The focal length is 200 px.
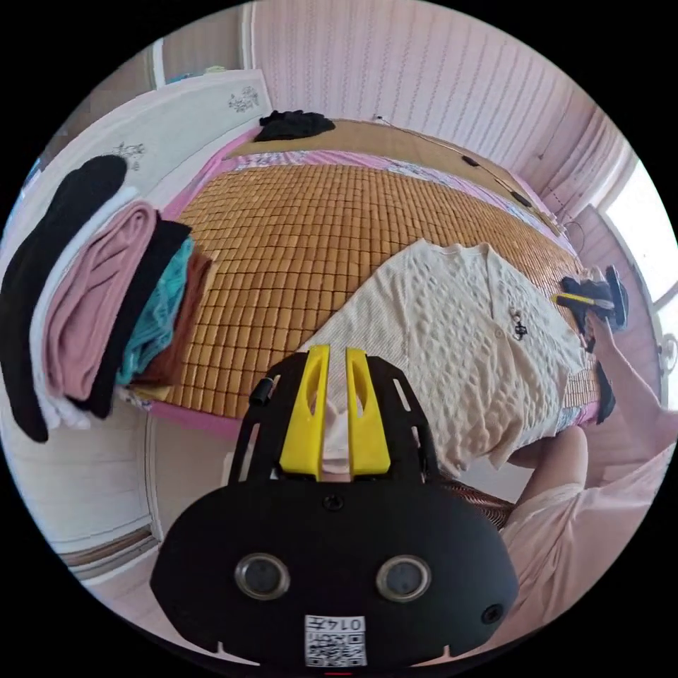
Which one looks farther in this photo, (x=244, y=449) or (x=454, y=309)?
(x=454, y=309)

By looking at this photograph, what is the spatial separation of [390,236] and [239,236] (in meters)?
0.383

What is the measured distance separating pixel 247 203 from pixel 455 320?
652mm

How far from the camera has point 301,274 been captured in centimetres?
38.4

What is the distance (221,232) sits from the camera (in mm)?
426

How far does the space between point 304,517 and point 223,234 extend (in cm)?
59.5

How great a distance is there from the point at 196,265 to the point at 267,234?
18.9 centimetres

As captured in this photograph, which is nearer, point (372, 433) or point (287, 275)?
point (372, 433)

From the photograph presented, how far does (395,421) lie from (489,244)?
0.705 m

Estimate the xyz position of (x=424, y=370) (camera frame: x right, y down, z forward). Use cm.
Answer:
(14.3, 4.4, 33.1)

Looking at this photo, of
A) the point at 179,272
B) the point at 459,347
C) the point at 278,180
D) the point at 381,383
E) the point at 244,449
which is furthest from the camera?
the point at 278,180

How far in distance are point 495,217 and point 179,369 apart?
3.636ft

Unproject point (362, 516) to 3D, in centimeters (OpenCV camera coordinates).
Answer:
(0.5, 4.6, 4.2)

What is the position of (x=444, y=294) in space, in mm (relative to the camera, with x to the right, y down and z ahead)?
(217, -110, 383)

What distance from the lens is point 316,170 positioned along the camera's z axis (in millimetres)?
546

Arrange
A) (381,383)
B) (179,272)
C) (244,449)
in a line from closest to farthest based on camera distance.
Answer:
1. (244,449)
2. (381,383)
3. (179,272)

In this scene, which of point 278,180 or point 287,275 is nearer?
point 287,275

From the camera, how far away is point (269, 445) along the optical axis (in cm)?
6.4

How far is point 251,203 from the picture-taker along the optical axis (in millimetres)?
465

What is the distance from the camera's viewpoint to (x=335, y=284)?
0.381 meters

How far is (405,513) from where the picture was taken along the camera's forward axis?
4.2 centimetres

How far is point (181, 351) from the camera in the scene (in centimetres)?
28.8

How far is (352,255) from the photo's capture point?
1.349 feet
